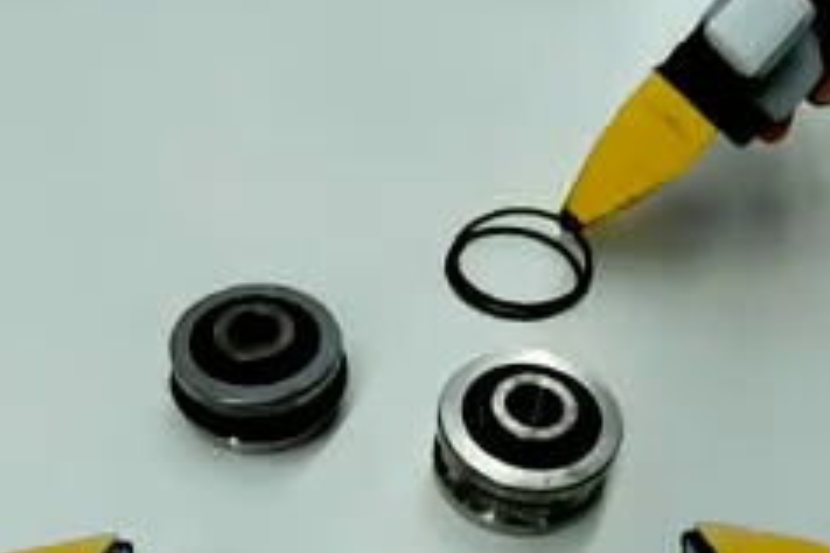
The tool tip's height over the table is 3 cm.
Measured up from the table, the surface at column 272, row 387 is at 2 cm.
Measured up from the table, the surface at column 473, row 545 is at 0 cm.
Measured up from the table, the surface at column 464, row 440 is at 2 cm.
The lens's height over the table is 14 cm.
